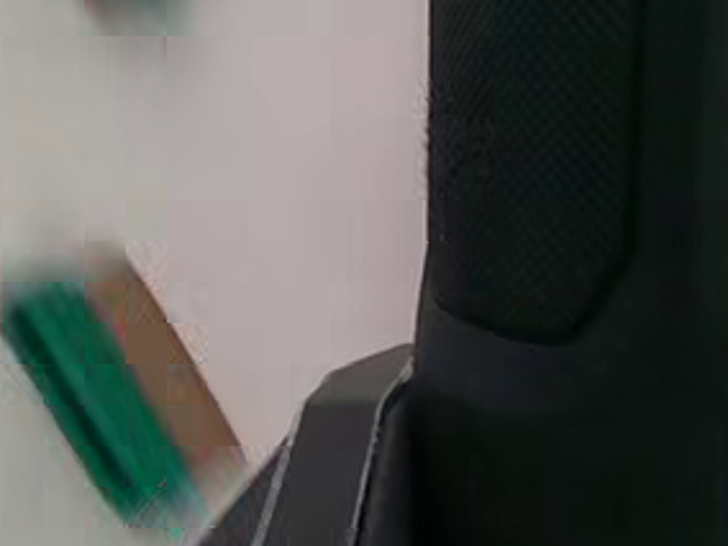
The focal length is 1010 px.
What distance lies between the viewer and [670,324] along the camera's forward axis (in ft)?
0.207

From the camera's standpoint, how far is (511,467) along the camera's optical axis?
0.071 m

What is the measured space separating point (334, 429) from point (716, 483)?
0.093 ft

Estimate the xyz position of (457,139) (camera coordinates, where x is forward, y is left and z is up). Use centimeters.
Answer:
(7.2, -0.7, 1.0)

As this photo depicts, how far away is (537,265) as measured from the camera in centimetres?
6.7

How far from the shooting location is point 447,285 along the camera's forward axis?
7.5cm

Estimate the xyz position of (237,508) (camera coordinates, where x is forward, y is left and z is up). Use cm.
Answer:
(7.1, 0.9, -1.6)

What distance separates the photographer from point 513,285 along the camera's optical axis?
2.70 inches

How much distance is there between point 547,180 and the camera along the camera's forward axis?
6.5 cm

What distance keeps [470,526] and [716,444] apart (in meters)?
0.021

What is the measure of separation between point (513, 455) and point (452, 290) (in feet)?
0.042

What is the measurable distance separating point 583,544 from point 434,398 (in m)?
0.016

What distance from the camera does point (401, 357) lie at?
0.087 metres

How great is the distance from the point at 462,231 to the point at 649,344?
0.054 ft

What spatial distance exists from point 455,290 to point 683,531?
2.4cm

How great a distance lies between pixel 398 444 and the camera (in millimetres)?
78

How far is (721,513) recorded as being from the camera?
0.066 metres

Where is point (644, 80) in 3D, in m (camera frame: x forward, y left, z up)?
(0.061, -0.017, 0.012)
